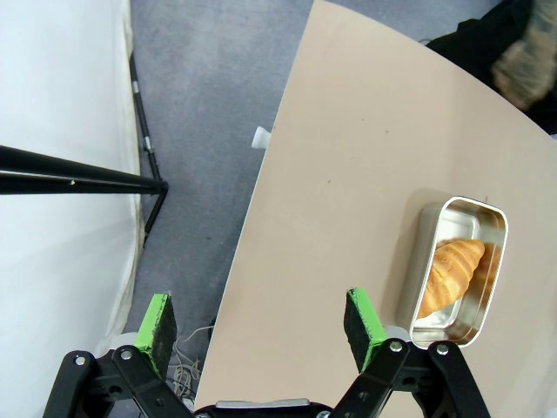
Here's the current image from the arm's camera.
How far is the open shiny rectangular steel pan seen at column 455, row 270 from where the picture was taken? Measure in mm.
332 mm.
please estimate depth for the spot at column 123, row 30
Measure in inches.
40.1 in.
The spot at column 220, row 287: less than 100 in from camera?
Yes.
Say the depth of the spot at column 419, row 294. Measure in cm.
33.0 cm.
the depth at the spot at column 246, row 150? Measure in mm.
1179 mm.
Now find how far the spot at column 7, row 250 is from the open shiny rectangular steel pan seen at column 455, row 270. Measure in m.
0.729 m.
